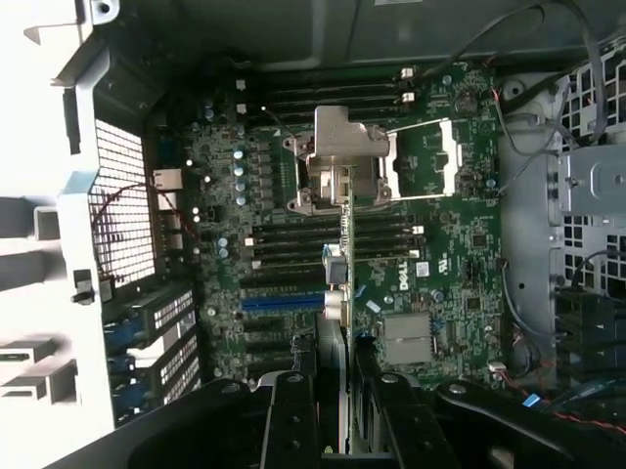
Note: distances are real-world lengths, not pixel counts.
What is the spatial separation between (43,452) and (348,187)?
0.447m

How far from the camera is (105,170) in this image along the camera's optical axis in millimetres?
252

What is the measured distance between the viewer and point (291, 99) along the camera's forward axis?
0.342m

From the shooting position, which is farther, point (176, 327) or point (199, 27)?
point (176, 327)

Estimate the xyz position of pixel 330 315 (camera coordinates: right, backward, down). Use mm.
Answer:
(7, -156, 31)

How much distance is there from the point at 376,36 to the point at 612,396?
12.46 inches

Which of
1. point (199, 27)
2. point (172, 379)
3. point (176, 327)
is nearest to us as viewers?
point (199, 27)

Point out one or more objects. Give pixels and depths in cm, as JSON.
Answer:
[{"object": "motherboard", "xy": [430, 283], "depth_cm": 35.7}]

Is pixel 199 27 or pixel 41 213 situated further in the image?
pixel 41 213

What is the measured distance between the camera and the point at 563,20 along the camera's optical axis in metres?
0.277

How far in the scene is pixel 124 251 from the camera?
0.270 meters

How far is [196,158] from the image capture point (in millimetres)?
349

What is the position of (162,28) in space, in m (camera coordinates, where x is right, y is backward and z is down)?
(-0.098, -0.251, -0.139)

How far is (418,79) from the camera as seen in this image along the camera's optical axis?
1.071 feet

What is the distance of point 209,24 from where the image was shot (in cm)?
26.0

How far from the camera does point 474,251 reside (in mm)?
355

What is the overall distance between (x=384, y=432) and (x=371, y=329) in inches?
10.98

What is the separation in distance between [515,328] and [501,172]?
0.483 ft
